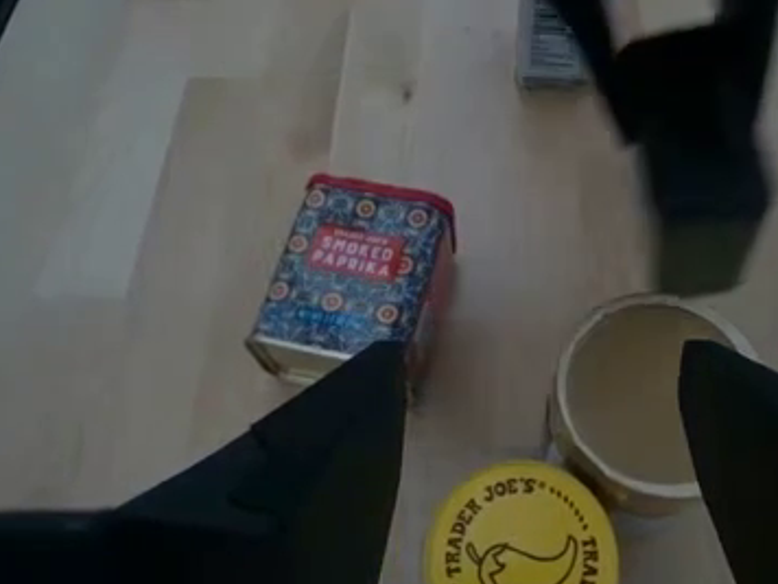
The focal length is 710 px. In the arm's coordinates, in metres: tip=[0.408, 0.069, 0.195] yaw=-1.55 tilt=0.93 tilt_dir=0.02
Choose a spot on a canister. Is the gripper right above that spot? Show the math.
Canister: pixel (647, 396)
Spot straight below the gripper: (517, 500)
Gap right in the picture ≈ 0.037 m
Gap up in the picture ≈ 0.027 m
Picture right, in the arm's axes = (cos(yaw), sin(yaw)) = (cos(-1.55), sin(-1.55)) = (0.021, -1.000)
Picture up, in the arm's axes = (-sin(yaw), cos(yaw)) = (1.000, 0.021)
Move = gap right · picture right + gap up · picture up = 0.037 · (0.021, -1.000) + 0.027 · (1.000, 0.021) = (0.028, -0.036) m
Target = tip + move = (0.408, 0.069) + (0.028, -0.036) = (0.436, 0.033) m
Distance to move = √(0.028² + (-0.036)²) = 0.046 m
Lined up (within 0.02 m)? 0.046 ≥ 0.02, so no
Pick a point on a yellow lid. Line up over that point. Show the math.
Yellow lid: pixel (521, 552)
Spot straight below the gripper: (517, 500)
Gap right in the picture ≈ 0.001 m
Gap up in the picture ≈ -0.013 m
Picture right, in the arm's axes = (cos(yaw), sin(yaw)) = (cos(-1.55), sin(-1.55)) = (0.021, -1.000)
Picture up, in the arm's axes = (-sin(yaw), cos(yaw)) = (1.000, 0.021)
Move = gap right · picture right + gap up · picture up = 0.001 · (0.021, -1.000) + (-0.013) · (1.000, 0.021) = (-0.013, -0.001) m
Target = tip + move = (0.408, 0.069) + (-0.013, -0.001) = (0.395, 0.068) m
Distance to move = √((-0.013)² + (-0.001)²) = 0.013 m
Lined up before the move (within 0.02 m)? 0.013 < 0.02, so yes
